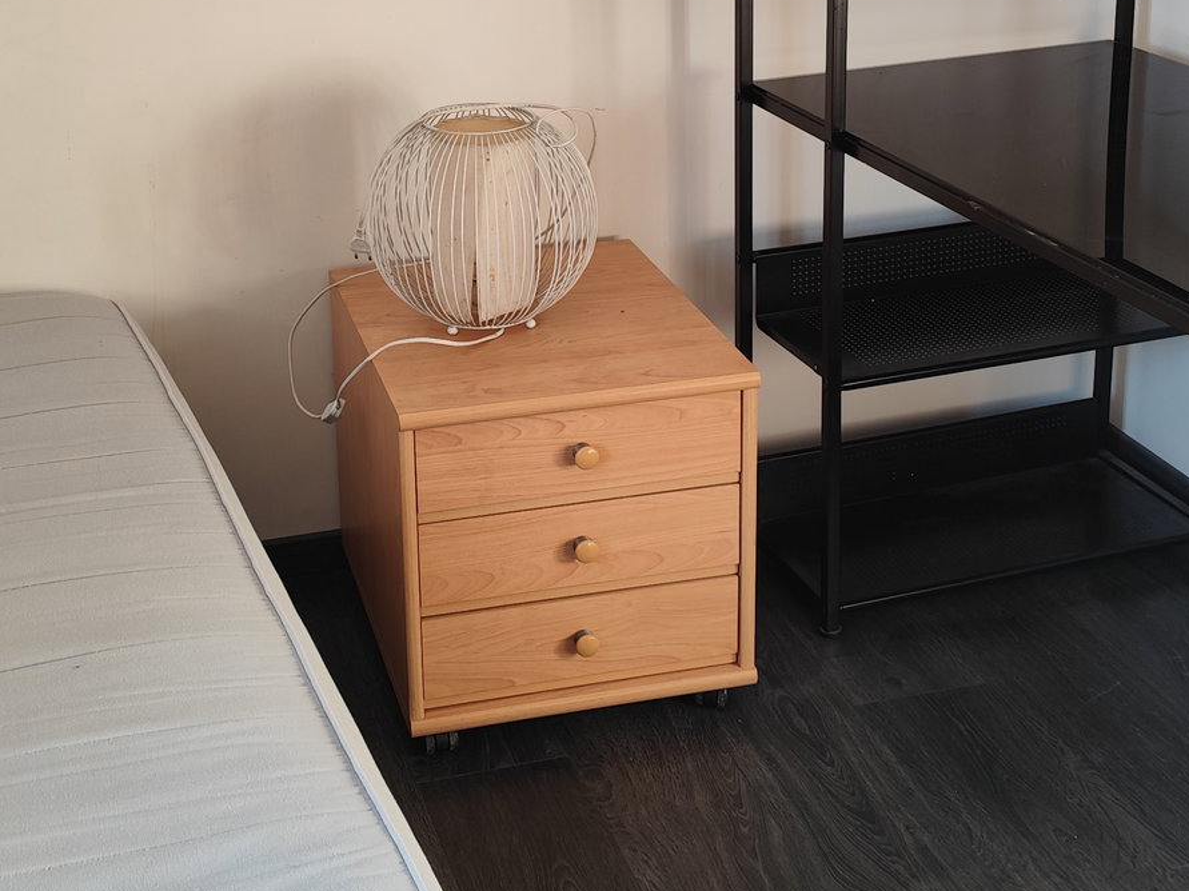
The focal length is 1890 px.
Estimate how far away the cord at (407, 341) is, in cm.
258.9
